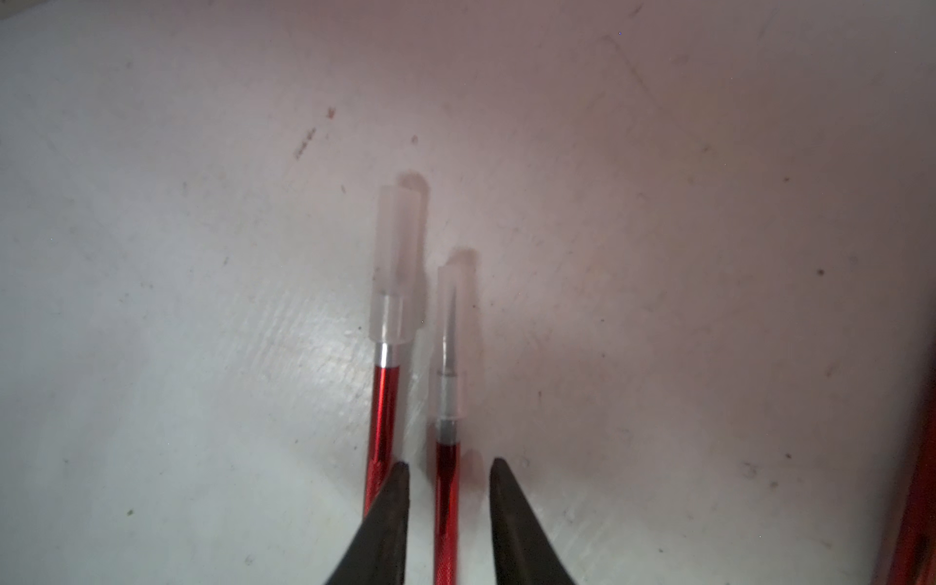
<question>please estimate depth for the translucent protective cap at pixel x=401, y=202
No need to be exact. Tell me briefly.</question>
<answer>The camera sees the translucent protective cap at pixel x=401, y=202 at a depth of 10 cm.</answer>
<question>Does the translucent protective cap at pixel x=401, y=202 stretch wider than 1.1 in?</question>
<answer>nope</answer>
